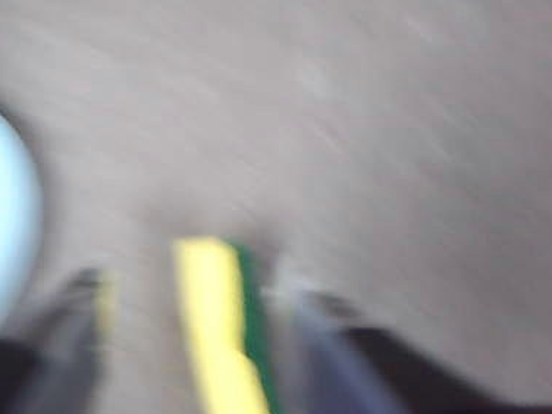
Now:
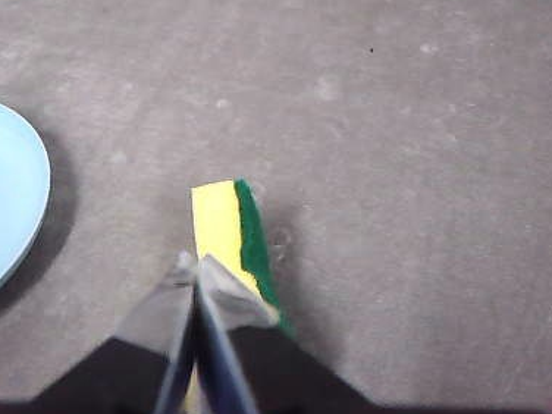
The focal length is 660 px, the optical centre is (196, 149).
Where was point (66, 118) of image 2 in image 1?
[34, 96]
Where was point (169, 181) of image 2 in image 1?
[150, 186]
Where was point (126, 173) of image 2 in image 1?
[104, 174]
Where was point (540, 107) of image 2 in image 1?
[532, 117]
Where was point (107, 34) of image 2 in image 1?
out of view
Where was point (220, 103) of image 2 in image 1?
[204, 89]
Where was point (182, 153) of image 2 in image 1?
[163, 151]
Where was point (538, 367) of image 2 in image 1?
hidden
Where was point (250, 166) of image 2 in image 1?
[234, 173]
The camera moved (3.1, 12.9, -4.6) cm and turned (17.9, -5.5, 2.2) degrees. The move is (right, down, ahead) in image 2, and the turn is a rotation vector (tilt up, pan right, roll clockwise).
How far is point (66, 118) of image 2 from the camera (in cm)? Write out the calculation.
In image 1: (34, 96)
Lens distortion: small
Corrected for the turn = (34, 96) rotated by (-17.9, 5.5, -2.2) degrees = (99, 309)
Shift in y = 309 - 118 = 191 px
Pixels from centre = 309 - 149 = 160 px
Depth = (focal length × move down - pixels from centre × move ahead) / shift = (660 × 12.9 - 160 × (-4.6)) / 191 = (8514 - (-736)) / 191 = 9250 / 191 = 48.4 cm
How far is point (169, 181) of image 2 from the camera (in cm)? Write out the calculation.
In image 1: (150, 186)
Lens distortion: small
Corrected for the turn = (150, 186) rotated by (-17.9, 5.5, -2.2) degrees = (219, 404)
Shift in y = 404 - 181 = 223 px
Pixels from centre = 404 - 149 = 255 px
Depth = (focal length × move down - pixels from centre × move ahead) / shift = (660 × 12.9 - 255 × (-4.6)) / 223 = (8514 - (-1173)) / 223 = 9687 / 223 = 43.4 cm
